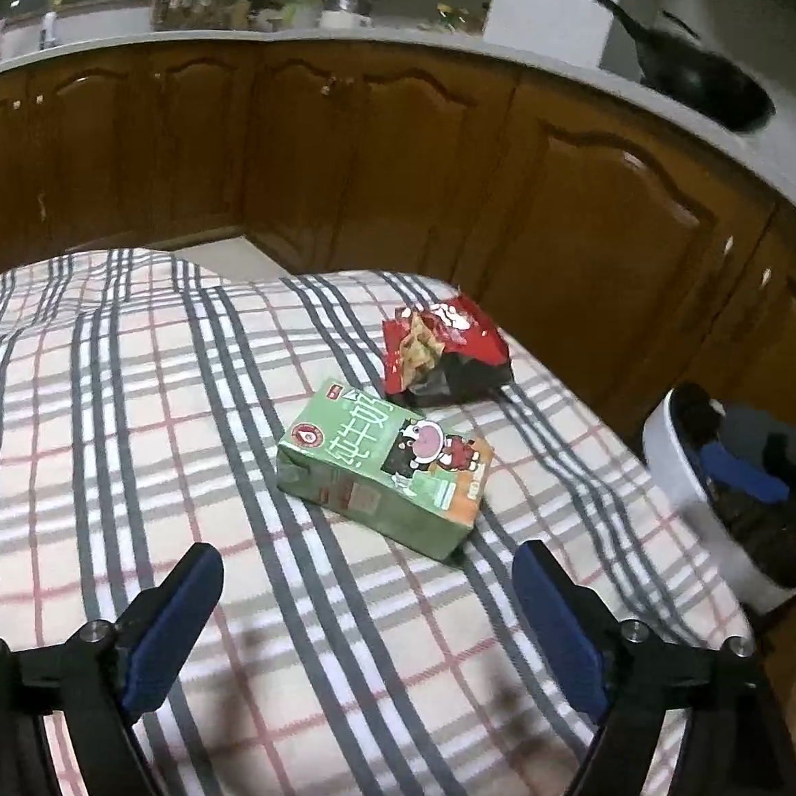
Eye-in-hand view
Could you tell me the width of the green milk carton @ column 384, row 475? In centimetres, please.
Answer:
5.6 cm
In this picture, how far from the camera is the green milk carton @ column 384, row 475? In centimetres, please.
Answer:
16.9 cm
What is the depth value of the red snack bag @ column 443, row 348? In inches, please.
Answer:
8.6 in
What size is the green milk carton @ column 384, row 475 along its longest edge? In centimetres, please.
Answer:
8.5 cm
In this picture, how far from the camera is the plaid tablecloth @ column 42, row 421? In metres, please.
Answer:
0.181 m
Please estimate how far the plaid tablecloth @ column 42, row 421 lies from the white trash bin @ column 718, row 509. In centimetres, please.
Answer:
39.3 cm
